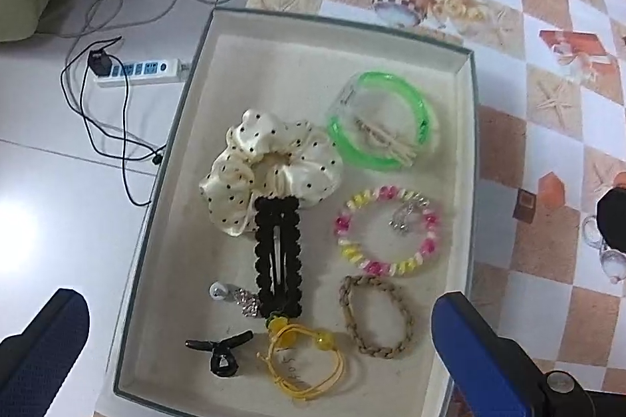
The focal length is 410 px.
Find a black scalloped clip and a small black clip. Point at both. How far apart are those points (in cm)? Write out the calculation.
Black scalloped clip: at (277, 257), depth ≈ 26.1 cm
Small black clip: at (221, 353), depth ≈ 24.3 cm
Gap in the image plane ≈ 7.1 cm
Depth gap = 26.1 - 24.3 = 1.8 cm
Total distance = √(gap in the image plane² + depth gap²) = √(7.1² + 1.8²) = 7.3 cm
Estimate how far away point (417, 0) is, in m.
0.34
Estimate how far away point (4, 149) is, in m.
0.97
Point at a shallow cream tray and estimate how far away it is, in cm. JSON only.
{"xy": [373, 406], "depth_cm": 24.2}
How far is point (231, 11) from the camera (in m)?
0.30
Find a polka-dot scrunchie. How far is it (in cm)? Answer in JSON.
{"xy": [267, 167], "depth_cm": 27.6}
